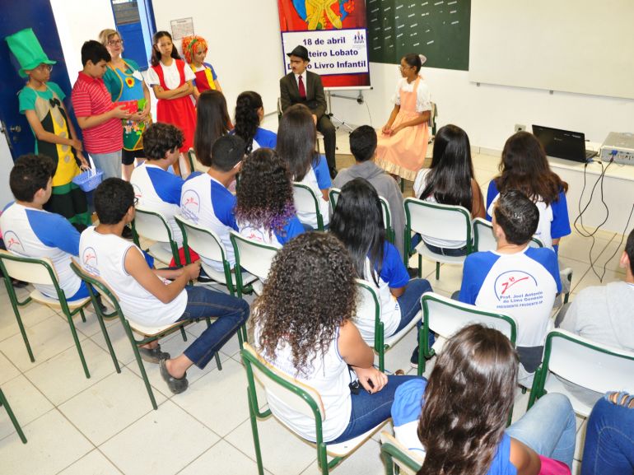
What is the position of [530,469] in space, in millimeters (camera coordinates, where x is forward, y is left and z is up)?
(1614, -631, -685)

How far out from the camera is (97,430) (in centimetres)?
292

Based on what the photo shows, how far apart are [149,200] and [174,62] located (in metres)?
2.42

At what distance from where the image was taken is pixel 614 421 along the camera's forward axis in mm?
1913

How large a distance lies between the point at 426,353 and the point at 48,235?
7.18ft

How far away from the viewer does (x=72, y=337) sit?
3.71 m

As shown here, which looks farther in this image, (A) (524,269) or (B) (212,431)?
(B) (212,431)

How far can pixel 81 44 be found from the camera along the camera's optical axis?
19.2 feet

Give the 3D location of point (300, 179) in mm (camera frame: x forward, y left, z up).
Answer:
(4016, 124, 429)

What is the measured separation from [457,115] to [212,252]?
4282mm

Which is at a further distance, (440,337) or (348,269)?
(440,337)

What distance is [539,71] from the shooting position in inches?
220

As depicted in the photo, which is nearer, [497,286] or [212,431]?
[497,286]

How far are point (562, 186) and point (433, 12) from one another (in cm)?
366

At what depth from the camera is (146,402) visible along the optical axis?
3.09 m

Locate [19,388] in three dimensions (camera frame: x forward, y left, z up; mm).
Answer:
(3271, 1781, -901)

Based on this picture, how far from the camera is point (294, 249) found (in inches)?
75.7

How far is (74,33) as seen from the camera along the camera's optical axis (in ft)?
19.1

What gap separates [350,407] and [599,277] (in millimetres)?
2665

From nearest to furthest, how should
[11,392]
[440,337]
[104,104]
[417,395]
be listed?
1. [417,395]
2. [440,337]
3. [11,392]
4. [104,104]

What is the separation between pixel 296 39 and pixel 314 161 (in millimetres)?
3534

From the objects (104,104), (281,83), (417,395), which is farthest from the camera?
(281,83)

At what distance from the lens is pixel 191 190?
3.36 meters
